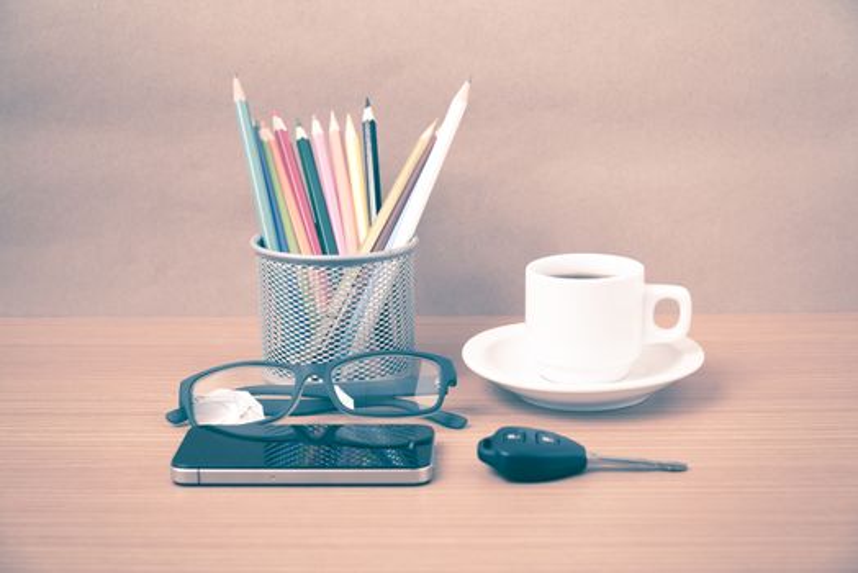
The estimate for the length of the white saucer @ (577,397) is 120 mm.
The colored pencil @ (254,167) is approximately 7 mm in width.
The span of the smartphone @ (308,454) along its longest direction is 122 mm.
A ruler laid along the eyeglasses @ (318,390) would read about 144 mm.
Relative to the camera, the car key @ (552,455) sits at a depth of 706 mm.
